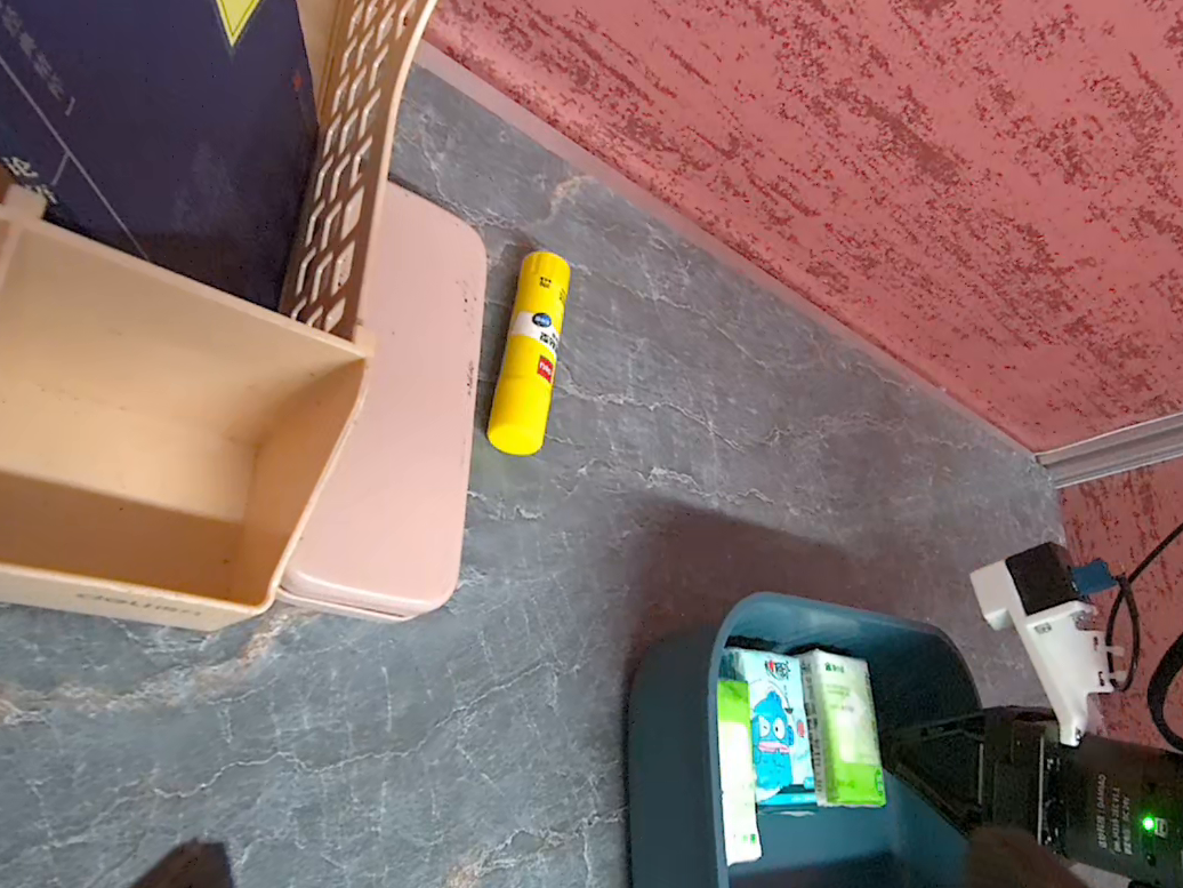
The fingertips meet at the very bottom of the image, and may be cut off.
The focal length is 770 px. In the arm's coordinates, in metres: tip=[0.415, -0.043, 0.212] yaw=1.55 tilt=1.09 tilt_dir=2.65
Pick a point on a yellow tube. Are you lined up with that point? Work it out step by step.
Yellow tube: at (544, 279)
Going straight down, the gripper lands at: (166, 845)
Offset right in the picture ≈ 0.112 m
Offset up in the picture ≈ 0.230 m
Picture right, in the arm's axes = (cos(yaw), sin(yaw)) = (cos(1.55), sin(1.55)) = (0.021, 1.000)
Picture up, in the arm's axes = (-sin(yaw), cos(yaw)) = (-1.000, 0.021)
Move = offset right · picture right + offset up · picture up = 0.112 · (0.021, 1.000) + 0.230 · (-1.000, 0.021) = (-0.228, 0.117) m
Target = tip + move = (0.415, -0.043) + (-0.228, 0.117) = (0.187, 0.074) m
Distance to move = √((-0.228)² + 0.117²) = 0.256 m
Lined up (within 0.02 m)? 0.256 ≥ 0.02, so no
